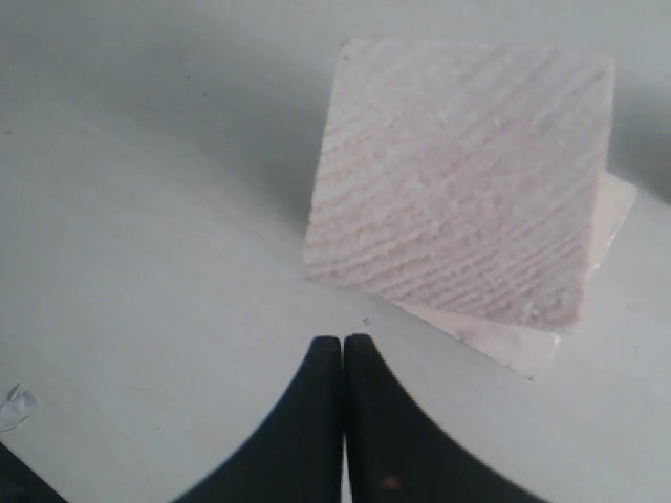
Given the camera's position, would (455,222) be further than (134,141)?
No

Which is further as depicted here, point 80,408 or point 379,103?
point 80,408

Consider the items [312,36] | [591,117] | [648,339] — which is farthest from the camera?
[312,36]

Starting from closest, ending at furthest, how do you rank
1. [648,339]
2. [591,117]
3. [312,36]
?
[591,117], [648,339], [312,36]

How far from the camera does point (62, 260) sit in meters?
0.33

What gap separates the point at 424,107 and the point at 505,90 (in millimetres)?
14

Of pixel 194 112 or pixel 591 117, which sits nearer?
pixel 591 117

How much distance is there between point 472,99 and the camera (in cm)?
9.3

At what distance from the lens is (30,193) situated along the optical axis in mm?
346

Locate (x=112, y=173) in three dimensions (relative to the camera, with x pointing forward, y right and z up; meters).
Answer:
(0.333, -0.142, 0.037)

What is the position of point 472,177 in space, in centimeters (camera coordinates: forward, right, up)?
(9.1, 2.4, 0.9)

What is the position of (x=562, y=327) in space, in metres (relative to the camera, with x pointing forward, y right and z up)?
(0.085, 0.037, -0.016)

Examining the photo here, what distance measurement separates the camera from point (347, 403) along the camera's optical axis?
100mm

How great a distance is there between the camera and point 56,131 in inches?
13.70

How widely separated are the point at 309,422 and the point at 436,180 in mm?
46

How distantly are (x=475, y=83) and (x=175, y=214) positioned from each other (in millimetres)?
257

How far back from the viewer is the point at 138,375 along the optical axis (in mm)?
311

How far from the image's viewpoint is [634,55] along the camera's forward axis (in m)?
0.27

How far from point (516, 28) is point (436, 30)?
0.04m

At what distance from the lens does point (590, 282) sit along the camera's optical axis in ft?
0.85

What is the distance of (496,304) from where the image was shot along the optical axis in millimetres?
87

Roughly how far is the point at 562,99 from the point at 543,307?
3.6 centimetres

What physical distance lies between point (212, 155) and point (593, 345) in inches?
9.26
